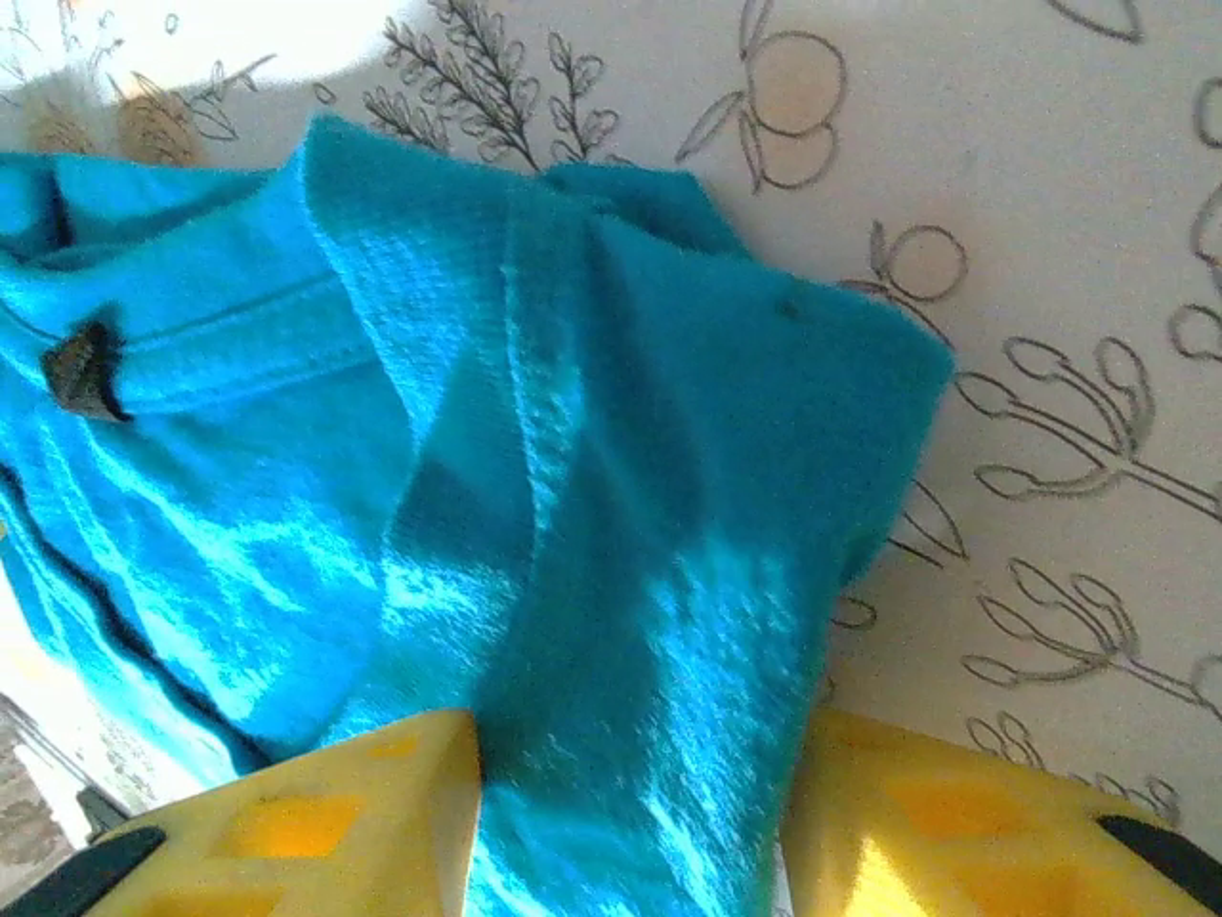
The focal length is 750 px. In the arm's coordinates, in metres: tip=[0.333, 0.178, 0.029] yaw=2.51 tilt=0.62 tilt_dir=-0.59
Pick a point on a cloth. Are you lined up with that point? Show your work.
Cloth: pixel (489, 440)
Going straight down, the gripper lands at: (626, 742)
Gap right in the picture ≈ -0.019 m
Gap up in the picture ≈ 0.037 m
Picture right, in the arm's axes = (cos(yaw), sin(yaw)) = (cos(2.51), sin(2.51)) = (-0.807, 0.590)
Picture up, in the arm's axes = (-sin(yaw), cos(yaw)) = (-0.590, -0.807)
Move = gap right × picture right + gap up × picture up = -0.019 × (-0.807, 0.590) + 0.037 × (-0.590, -0.807) = (-0.006, -0.041) m
Target = tip + move = (0.333, 0.178) + (-0.006, -0.041) = (0.327, 0.137) m
Distance to move = √((-0.006)² + (-0.041)²) = 0.041 m
Lined up (within 0.02 m)? 0.041 ≥ 0.02, so no
